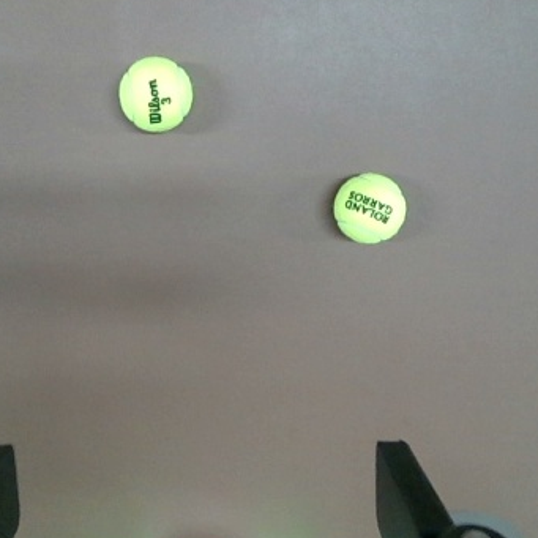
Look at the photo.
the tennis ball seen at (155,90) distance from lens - 54.8 centimetres
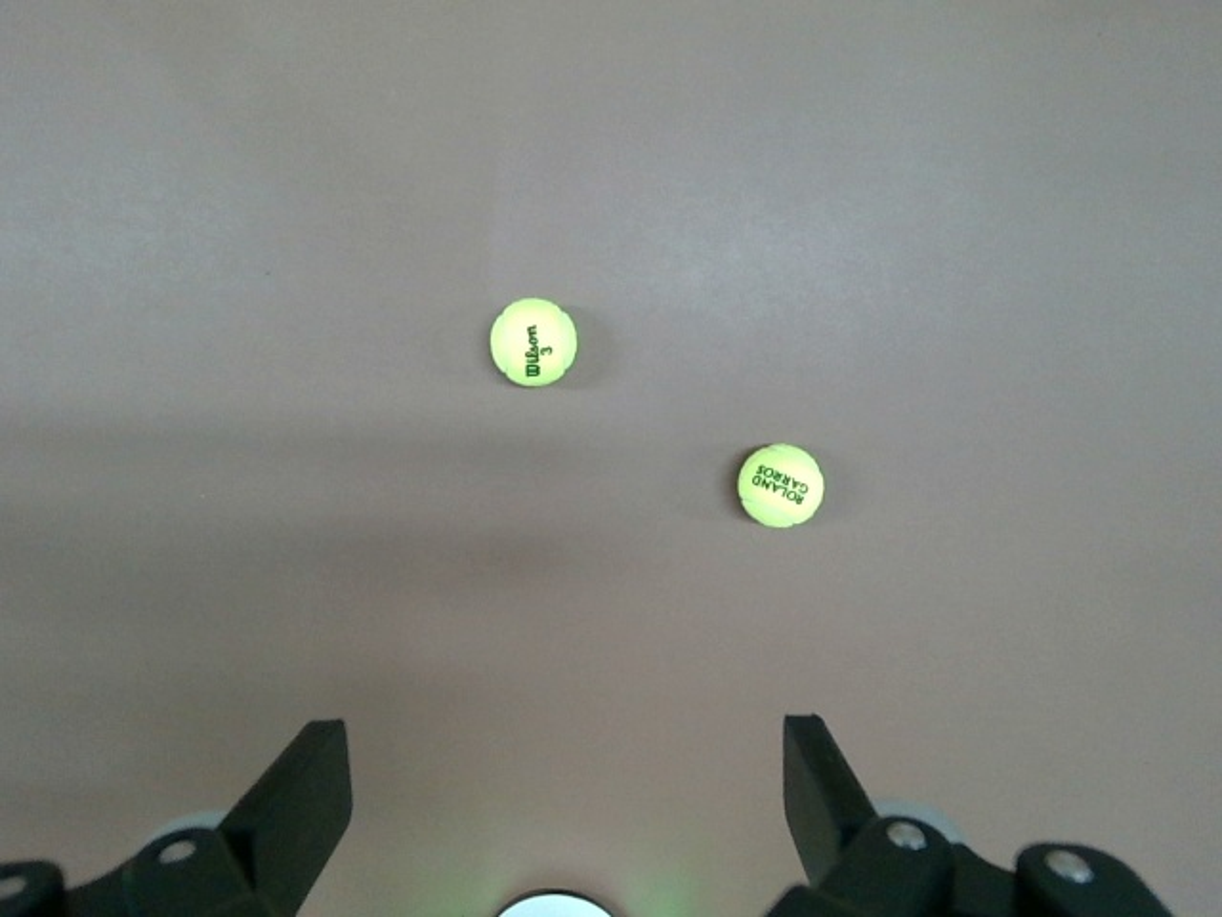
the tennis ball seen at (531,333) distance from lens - 56.4 centimetres
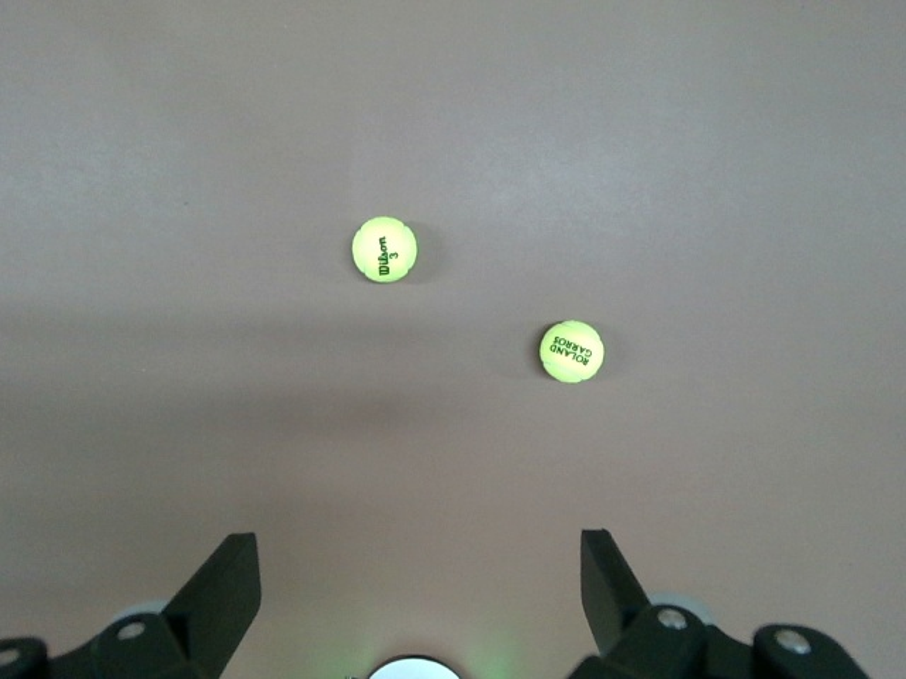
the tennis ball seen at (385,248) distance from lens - 56.1 centimetres
